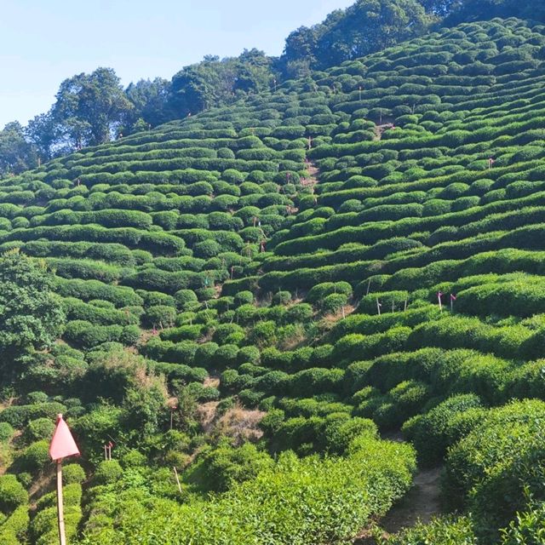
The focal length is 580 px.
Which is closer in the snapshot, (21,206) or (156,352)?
(156,352)

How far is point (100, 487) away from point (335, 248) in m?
18.0

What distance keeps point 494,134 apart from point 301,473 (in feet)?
112

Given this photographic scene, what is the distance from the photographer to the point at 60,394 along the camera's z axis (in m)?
24.3

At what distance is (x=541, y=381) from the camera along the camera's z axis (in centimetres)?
1208

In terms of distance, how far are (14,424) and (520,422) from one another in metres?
19.2

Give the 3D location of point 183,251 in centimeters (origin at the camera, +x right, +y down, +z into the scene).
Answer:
(-547, -128, 3541)

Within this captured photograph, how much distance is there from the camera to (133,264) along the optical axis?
34.2m

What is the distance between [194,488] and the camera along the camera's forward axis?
1634 centimetres

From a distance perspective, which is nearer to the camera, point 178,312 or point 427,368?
point 427,368

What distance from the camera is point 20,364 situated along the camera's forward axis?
24703 mm

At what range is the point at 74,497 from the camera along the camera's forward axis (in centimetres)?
1738

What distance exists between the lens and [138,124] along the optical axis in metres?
68.5

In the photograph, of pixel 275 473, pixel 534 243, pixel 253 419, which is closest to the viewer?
pixel 275 473

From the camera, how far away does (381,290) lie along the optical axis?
83.3ft

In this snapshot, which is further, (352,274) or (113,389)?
(352,274)

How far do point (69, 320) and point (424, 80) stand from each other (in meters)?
41.4

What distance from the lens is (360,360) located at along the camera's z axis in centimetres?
2053

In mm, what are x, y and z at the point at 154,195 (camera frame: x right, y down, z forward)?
(-8462, -5529, 41344)

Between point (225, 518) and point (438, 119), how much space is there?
4323 cm

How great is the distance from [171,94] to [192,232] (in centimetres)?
4355

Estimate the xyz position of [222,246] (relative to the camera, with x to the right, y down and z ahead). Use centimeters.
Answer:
(-311, -162, 3597)

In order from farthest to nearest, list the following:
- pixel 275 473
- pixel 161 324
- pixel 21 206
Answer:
pixel 21 206, pixel 161 324, pixel 275 473
